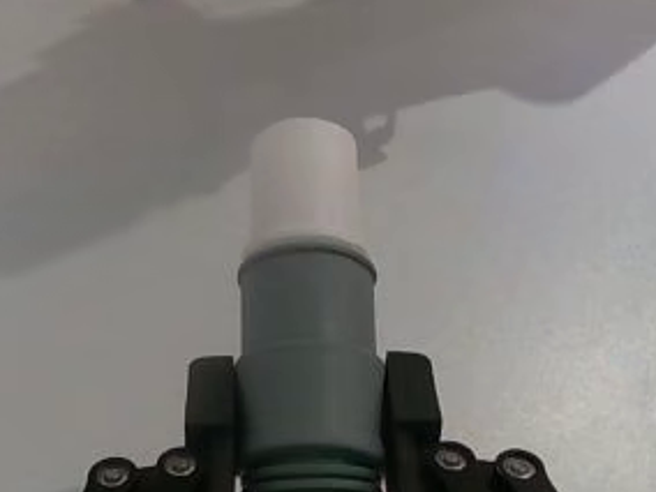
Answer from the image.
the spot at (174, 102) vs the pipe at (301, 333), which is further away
The spot at (174, 102)
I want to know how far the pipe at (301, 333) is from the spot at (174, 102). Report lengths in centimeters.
Approximately 17.7 cm
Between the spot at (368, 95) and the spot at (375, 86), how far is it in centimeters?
Approximately 0.5 cm
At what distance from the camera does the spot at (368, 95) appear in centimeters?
Approximately 33.7 cm
